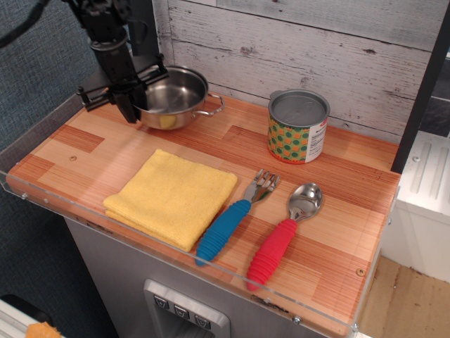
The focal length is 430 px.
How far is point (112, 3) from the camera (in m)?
0.41
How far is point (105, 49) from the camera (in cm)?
42.2
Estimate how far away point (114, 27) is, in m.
0.41
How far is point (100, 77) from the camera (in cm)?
46.6
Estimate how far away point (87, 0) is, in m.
0.42
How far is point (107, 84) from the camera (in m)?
0.46
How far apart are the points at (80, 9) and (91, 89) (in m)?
0.08
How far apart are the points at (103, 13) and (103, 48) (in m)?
0.03
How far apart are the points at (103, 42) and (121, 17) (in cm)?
3.1
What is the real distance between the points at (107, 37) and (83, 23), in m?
0.03
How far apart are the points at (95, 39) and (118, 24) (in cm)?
2.7
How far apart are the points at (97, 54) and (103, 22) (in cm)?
5.8
